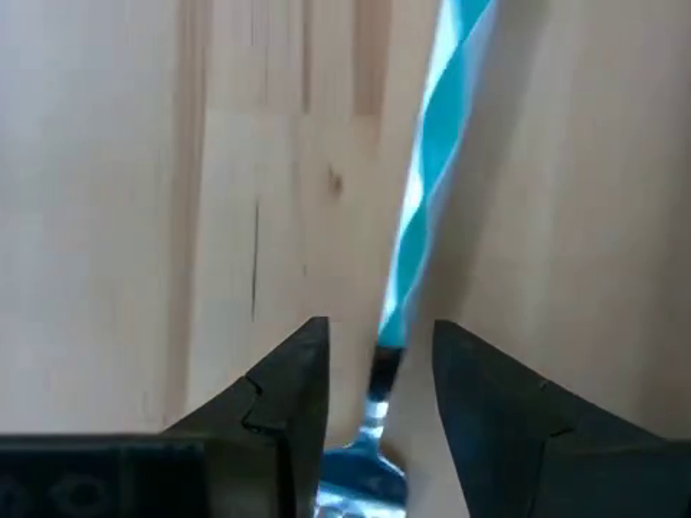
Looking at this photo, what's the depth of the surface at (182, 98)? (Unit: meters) Looking through the camera, the surface at (182, 98) is about 0.115 meters away.
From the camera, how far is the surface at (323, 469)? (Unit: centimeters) The camera sees the surface at (323, 469) at a depth of 11.3 centimeters.
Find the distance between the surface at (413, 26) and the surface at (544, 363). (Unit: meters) Between the surface at (413, 26) and the surface at (544, 363), the distance is 0.087 meters.
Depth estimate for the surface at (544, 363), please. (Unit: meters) The surface at (544, 363) sits 0.114 meters from the camera.
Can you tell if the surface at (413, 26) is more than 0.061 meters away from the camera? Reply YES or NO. YES.
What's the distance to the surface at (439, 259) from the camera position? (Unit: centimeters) Seen from the camera, the surface at (439, 259) lies at a depth of 11.4 centimeters.
